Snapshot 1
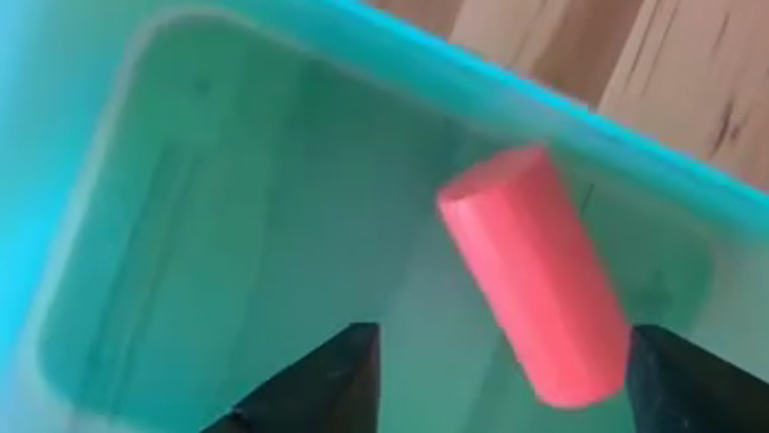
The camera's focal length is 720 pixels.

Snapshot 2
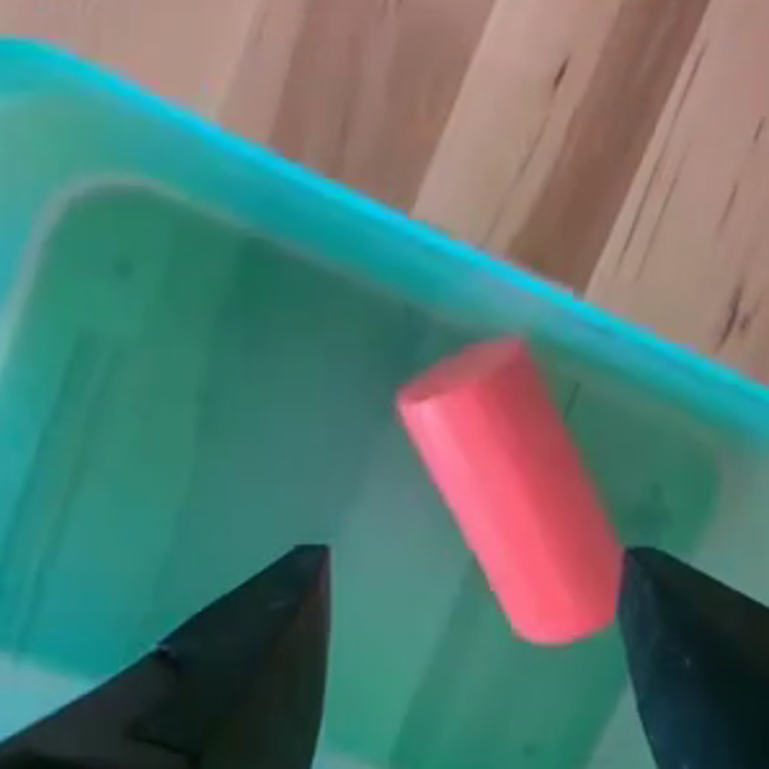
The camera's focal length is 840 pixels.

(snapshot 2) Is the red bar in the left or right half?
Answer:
right
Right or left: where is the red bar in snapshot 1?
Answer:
right
